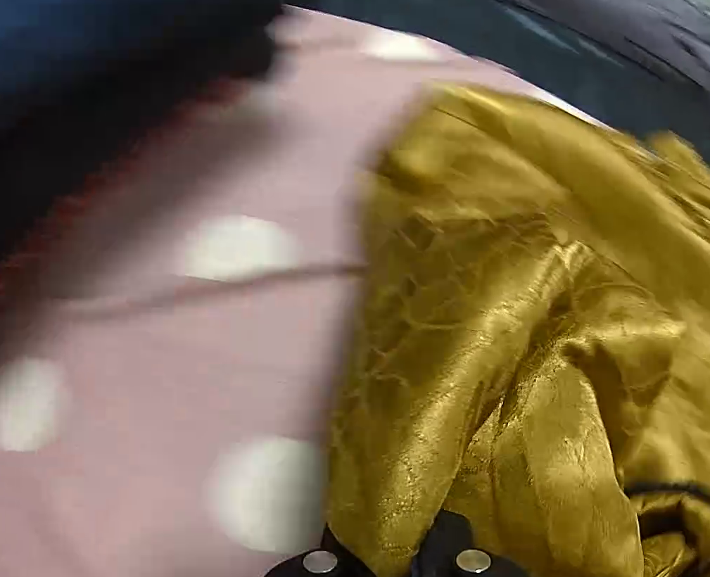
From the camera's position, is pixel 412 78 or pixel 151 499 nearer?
pixel 151 499

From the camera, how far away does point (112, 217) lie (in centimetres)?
31.9

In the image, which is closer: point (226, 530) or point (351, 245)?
point (226, 530)

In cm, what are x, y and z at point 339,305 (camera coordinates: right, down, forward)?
(-1.1, 1.1, 29.3)

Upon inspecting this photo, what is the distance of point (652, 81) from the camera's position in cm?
61.2

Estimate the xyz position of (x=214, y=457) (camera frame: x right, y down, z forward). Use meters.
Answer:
(-0.088, 0.100, 0.240)

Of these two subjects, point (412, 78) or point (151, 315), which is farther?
point (412, 78)

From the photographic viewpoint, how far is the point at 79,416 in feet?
0.798

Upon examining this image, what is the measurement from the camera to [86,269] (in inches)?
11.64

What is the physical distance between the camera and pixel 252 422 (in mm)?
252

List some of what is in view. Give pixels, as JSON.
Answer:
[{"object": "gold jacket", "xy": [575, 328]}]

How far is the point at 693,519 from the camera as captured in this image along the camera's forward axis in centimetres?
14.6

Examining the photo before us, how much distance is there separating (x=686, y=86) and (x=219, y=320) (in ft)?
2.788

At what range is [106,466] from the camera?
0.230 metres

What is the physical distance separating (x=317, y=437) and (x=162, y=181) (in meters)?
0.249

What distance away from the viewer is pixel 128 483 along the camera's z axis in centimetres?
22.6

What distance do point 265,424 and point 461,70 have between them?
1.323 feet

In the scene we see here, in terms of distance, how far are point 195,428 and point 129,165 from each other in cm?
24.8
